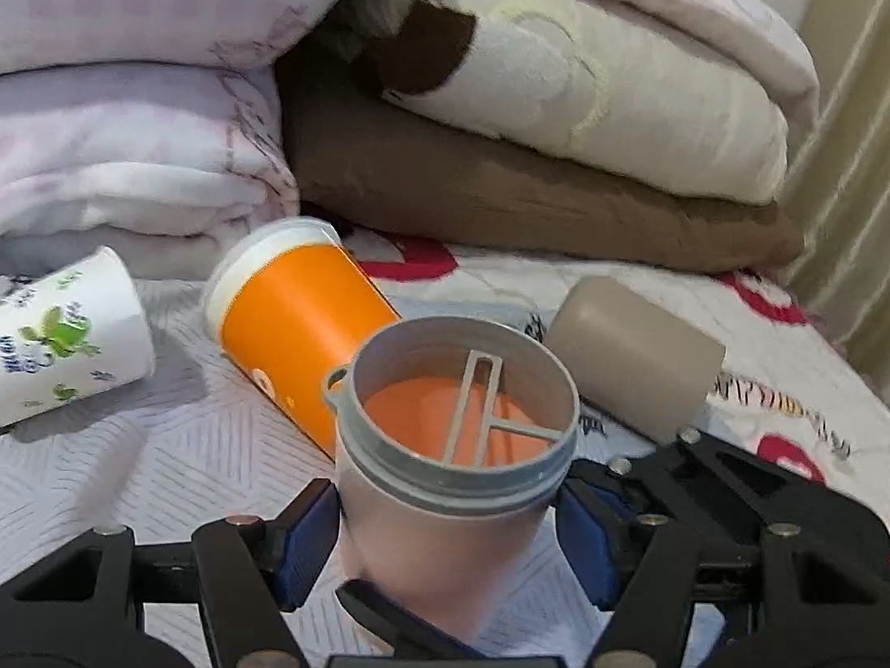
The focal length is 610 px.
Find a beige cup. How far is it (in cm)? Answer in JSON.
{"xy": [639, 356], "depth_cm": 36.0}
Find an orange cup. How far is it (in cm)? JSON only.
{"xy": [306, 328], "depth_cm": 27.4}
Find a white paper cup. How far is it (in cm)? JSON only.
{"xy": [58, 340], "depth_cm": 22.3}
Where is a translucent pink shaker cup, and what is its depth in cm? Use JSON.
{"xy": [436, 539], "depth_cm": 13.4}
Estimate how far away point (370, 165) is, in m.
0.479
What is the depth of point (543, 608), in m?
0.259
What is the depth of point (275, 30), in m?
0.328
